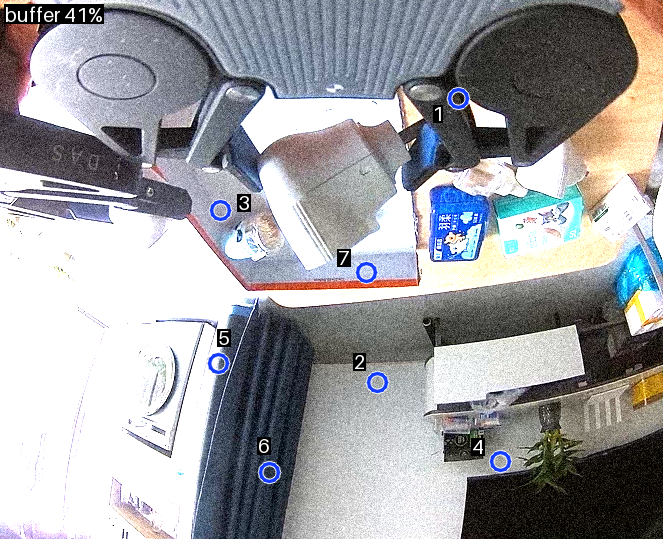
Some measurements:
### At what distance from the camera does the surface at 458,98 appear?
6.3 cm

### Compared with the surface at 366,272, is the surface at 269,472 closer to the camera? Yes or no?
no

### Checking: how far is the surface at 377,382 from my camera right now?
154.7 cm

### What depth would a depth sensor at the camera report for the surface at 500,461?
102.3 cm

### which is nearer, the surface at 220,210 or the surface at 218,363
the surface at 220,210

